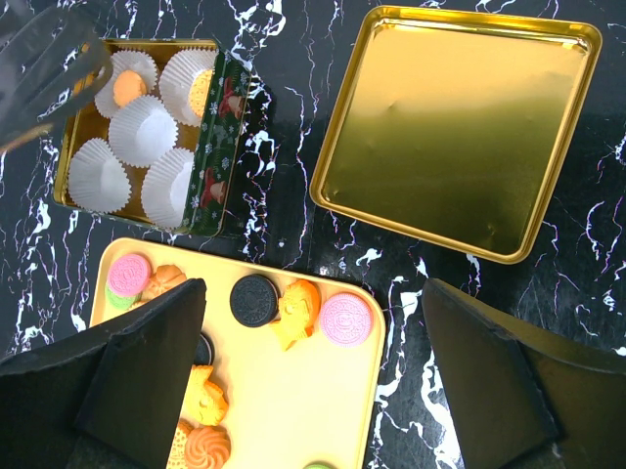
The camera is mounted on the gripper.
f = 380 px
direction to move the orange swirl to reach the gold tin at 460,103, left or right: right
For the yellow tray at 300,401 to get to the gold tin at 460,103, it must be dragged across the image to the right.
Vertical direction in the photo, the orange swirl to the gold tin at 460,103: up.
